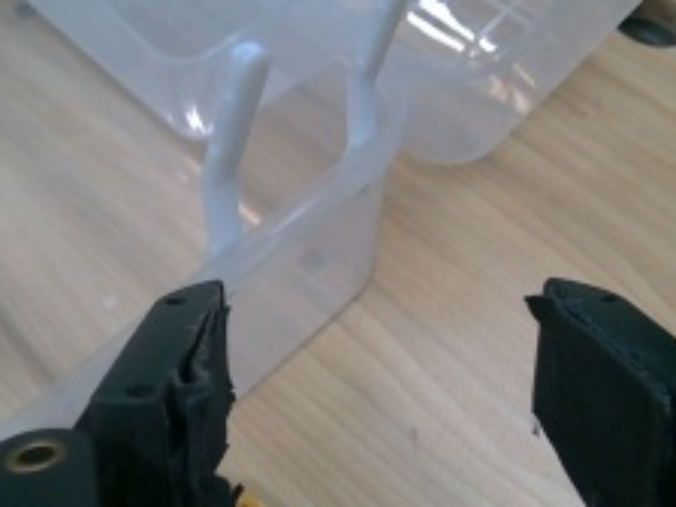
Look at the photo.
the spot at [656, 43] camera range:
39.2 centimeters
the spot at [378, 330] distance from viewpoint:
28.5 centimeters
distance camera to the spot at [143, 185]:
32.6 centimeters
